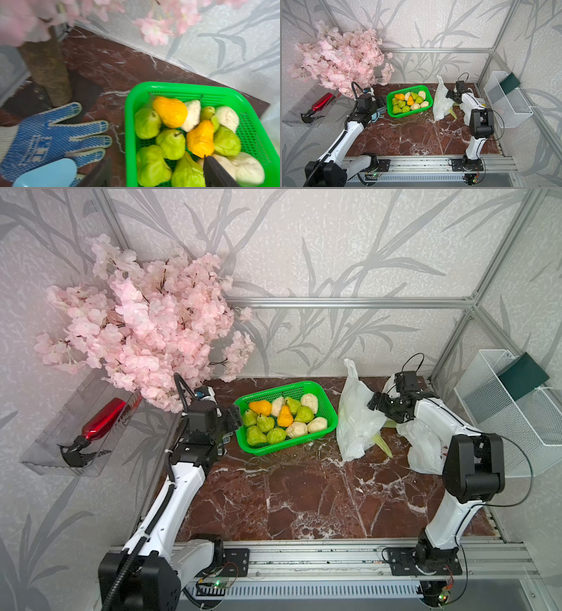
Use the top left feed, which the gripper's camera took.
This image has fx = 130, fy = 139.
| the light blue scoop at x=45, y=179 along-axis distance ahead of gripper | 7.6 centimeters. |
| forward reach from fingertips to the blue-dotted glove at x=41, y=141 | 12.7 centimeters. |
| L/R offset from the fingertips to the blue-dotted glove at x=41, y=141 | Left: 23.1 centimeters. |
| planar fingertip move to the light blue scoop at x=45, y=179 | Left: 19.6 centimeters, then down: 14.9 centimeters. |
